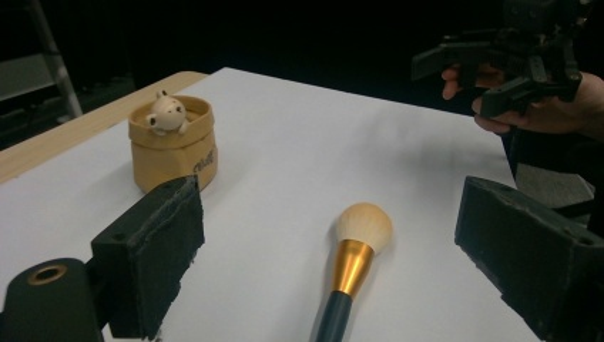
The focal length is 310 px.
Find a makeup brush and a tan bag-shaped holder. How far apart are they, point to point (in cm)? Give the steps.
Makeup brush: pixel (352, 265), depth ≈ 23.2 cm
Tan bag-shaped holder: pixel (171, 143), depth ≈ 26.3 cm
Offset across the image ≈ 17.7 cm
Depth offset = 26.3 − 23.2 = 3.1 cm
Straight-line distance = √(offset across the image² + depth offset²) = √(17.7² + 3.1²) = 18.0 cm
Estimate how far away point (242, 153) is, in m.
0.378
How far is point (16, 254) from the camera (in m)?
0.240
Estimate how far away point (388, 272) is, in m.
0.254
